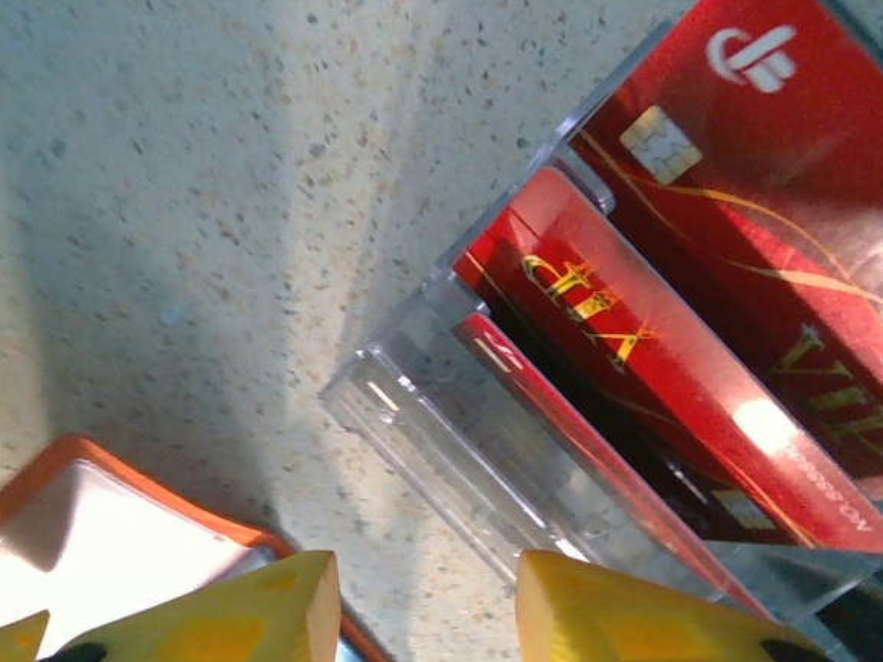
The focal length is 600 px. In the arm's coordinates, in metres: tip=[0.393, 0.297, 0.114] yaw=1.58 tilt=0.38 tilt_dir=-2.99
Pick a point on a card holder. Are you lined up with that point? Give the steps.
Card holder: pixel (612, 314)
Where the gripper would land: (442, 438)
Error right in the picture ≈ 0.032 m
Error up in the picture ≈ 0.041 m
Picture right, in the arm's axes = (cos(yaw), sin(yaw)) = (cos(1.58), sin(1.58)) = (-0.009, 1.000)
Picture up, in the arm's axes = (-sin(yaw), cos(yaw)) = (-1.000, -0.009)
Move = error right × picture right + error up × picture up = 0.032 × (-0.009, 1.000) + 0.041 × (-1.000, -0.009) = (-0.041, 0.032) m
Goal = tip + move = (0.393, 0.297) + (-0.041, 0.032) = (0.352, 0.329) m
Length of the move = √((-0.041)² + 0.032²) = 0.052 m
Lined up (within 0.02 m)? 0.052 ≥ 0.02, so no
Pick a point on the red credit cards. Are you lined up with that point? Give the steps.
Red credit cards: pixel (661, 337)
Where the gripper would land: (442, 438)
Error right in the picture ≈ 0.039 m
Error up in the picture ≈ 0.038 m
Picture right, in the arm's axes = (cos(yaw), sin(yaw)) = (cos(1.58), sin(1.58)) = (-0.009, 1.000)
Picture up, in the arm's axes = (-sin(yaw), cos(yaw)) = (-1.000, -0.009)
Move = error right × picture right + error up × picture up = 0.039 × (-0.009, 1.000) + 0.038 × (-1.000, -0.009) = (-0.038, 0.039) m
Goal = tip + move = (0.393, 0.297) + (-0.038, 0.039) = (0.355, 0.336) m
Length of the move = √((-0.038)² + 0.039²) = 0.054 m
Lined up (within 0.02 m)? 0.054 ≥ 0.02, so no
